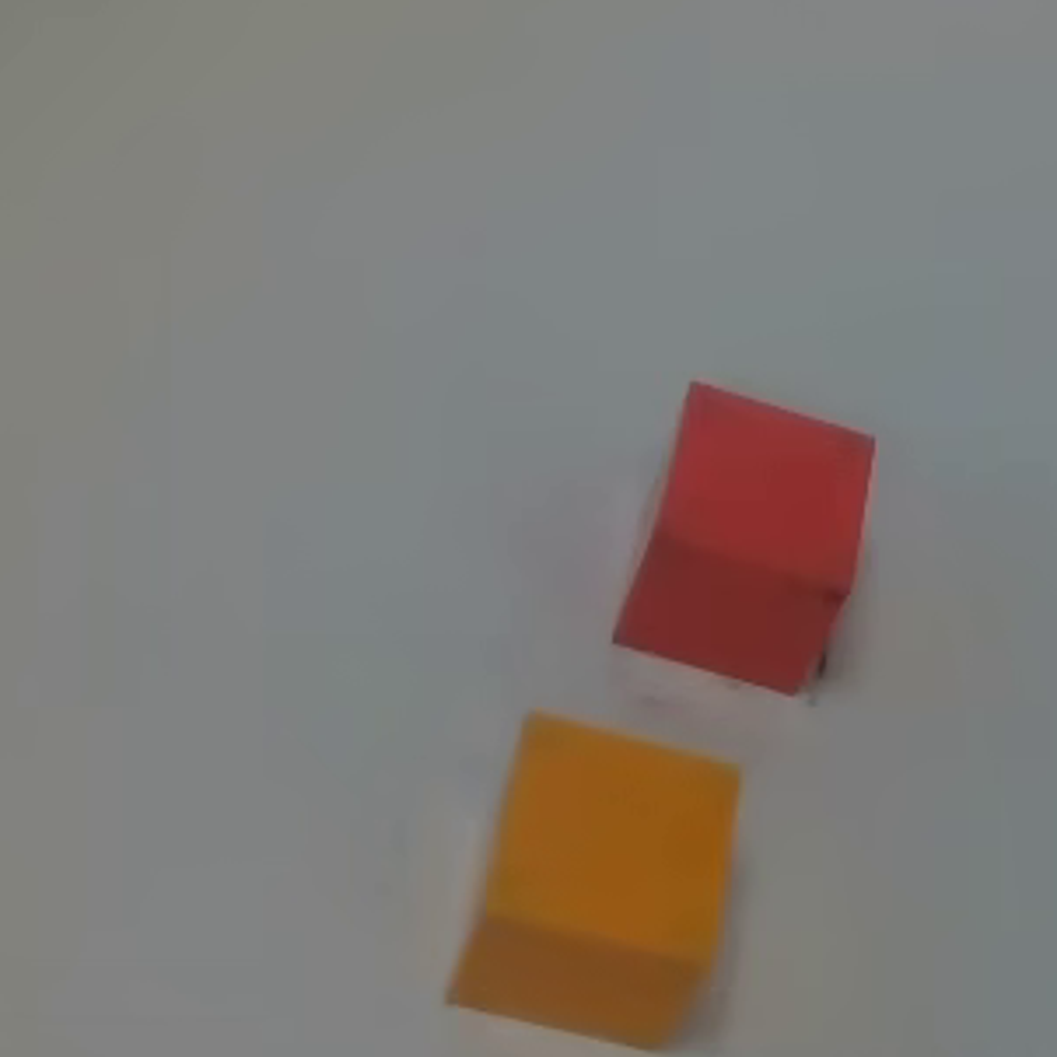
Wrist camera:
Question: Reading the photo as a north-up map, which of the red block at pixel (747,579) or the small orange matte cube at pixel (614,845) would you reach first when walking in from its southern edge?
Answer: the small orange matte cube

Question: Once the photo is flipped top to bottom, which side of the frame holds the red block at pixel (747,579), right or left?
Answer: right

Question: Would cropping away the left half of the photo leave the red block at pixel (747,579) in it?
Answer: yes

